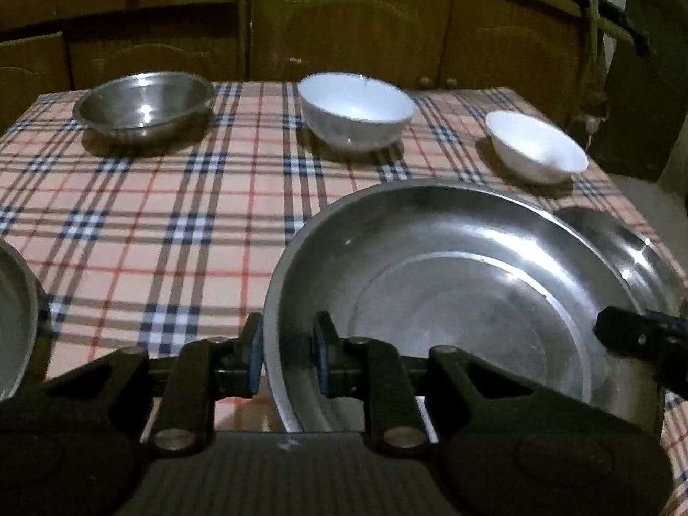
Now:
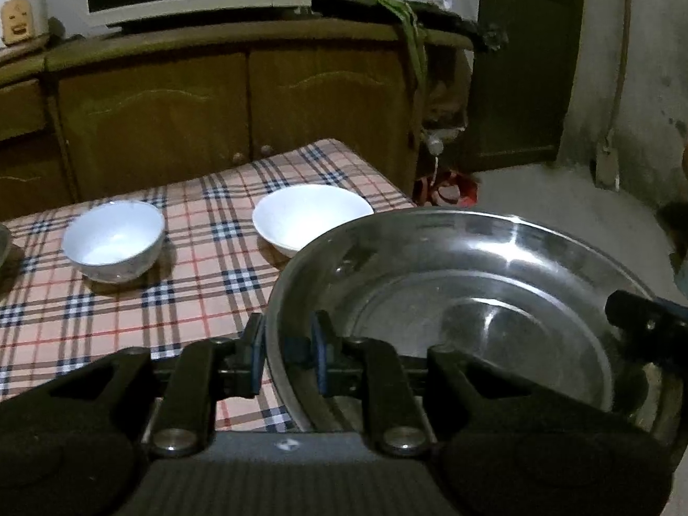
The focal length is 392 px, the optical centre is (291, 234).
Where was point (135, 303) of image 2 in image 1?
[372, 175]
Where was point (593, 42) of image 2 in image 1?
out of view
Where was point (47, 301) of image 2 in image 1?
[257, 156]
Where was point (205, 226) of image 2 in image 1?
[424, 126]
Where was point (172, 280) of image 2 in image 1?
[405, 163]
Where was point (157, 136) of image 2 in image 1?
[352, 40]
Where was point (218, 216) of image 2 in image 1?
[434, 121]
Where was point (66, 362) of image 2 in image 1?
[298, 218]
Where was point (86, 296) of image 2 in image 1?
[308, 158]
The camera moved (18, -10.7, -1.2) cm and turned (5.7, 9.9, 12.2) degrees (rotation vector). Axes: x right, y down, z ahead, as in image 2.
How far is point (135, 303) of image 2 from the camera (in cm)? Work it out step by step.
Same point in image 1: (372, 175)
Lens distortion: too large to triangulate
Estimated depth ≈ 41.4 cm
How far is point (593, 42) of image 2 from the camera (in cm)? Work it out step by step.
Same point in image 1: out of view, so can't triangulate
Estimated depth ≈ 143.4 cm
